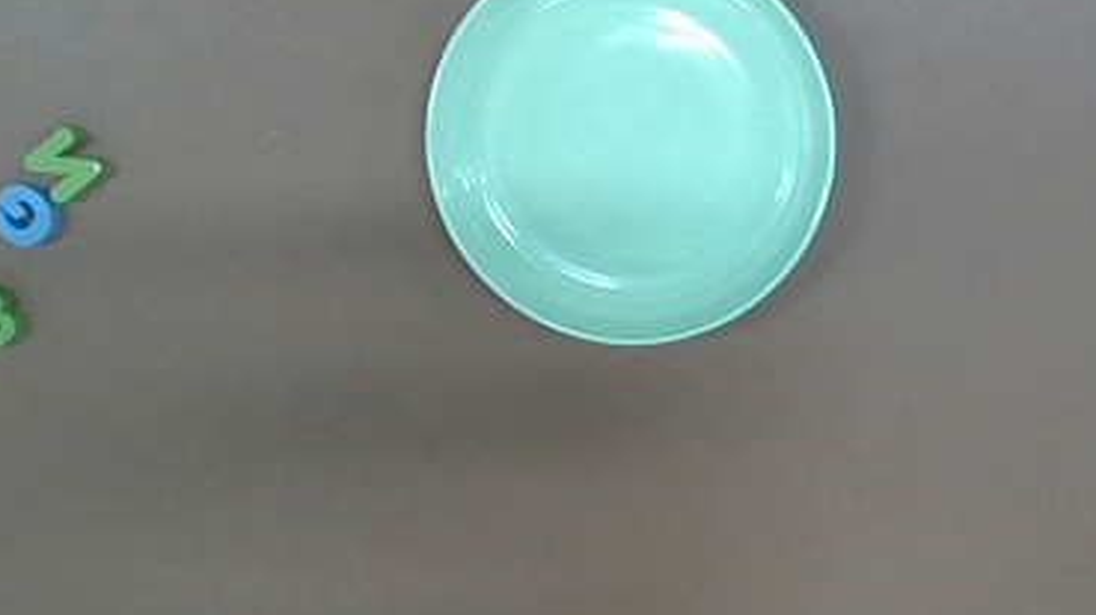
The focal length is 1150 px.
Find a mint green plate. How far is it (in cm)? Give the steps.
Pixel: (628, 108)
Opposite edges: (429, 139), (836, 139)
Size in the image = 836 - 429 = 407 px
Physical size ≈ 19.7 cm
Depth = focal length * physical size / size in the image = 1150 * 19.7 / 407 = 55.7 cm
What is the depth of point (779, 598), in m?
0.624
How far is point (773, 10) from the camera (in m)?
0.548
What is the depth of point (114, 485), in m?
0.624
